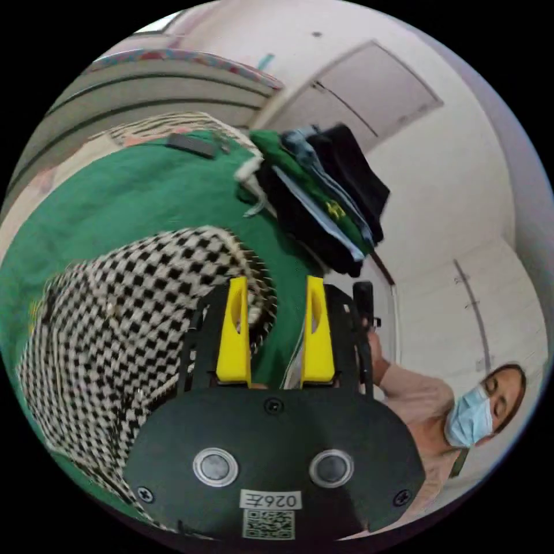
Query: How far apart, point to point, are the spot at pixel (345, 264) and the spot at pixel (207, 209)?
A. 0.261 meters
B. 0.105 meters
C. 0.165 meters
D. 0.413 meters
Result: D
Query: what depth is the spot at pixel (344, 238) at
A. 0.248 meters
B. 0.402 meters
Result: B
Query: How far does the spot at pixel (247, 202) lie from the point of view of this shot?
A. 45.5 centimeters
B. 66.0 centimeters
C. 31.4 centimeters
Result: A
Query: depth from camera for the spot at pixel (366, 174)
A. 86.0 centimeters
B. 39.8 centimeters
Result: B
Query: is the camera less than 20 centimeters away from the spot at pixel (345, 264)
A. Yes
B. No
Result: B
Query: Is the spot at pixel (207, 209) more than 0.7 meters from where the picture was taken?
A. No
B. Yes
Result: A
